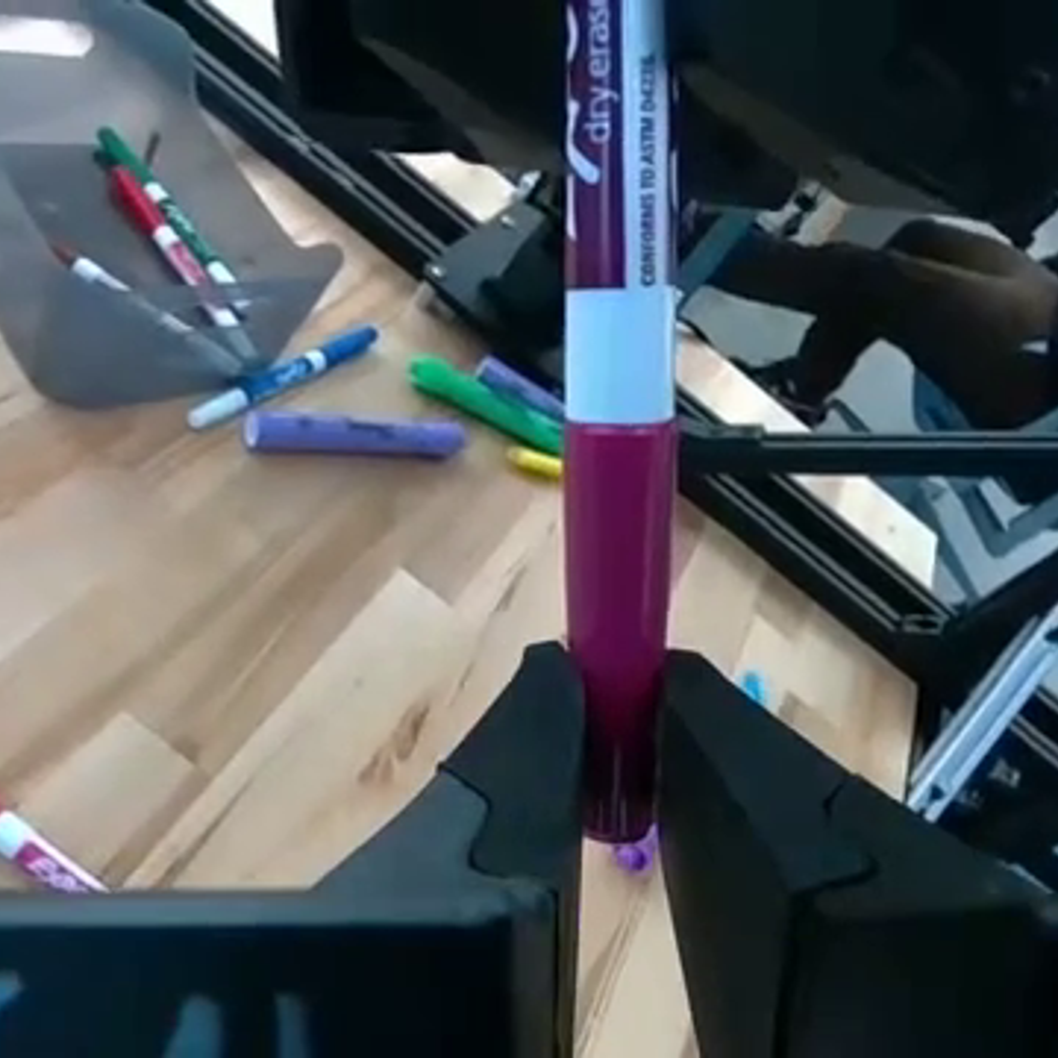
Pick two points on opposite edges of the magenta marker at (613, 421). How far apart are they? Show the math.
Physical span: about 1.1 cm
Endpoints: (565, 421), (674, 421)
Span in the image = 674 - 565 = 109 px
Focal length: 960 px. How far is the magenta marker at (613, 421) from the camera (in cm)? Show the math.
Depth = focal length * physical span / span in the image = 960 * 1.1 / 109 = 9.7 cm
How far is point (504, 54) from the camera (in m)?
0.122
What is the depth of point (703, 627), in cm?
56.1
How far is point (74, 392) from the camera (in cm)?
41.5
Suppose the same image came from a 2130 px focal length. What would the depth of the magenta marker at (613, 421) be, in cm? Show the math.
Depth = focal length * physical span / span in the image = 2130 * 1.1 / 109 = 21.5 cm
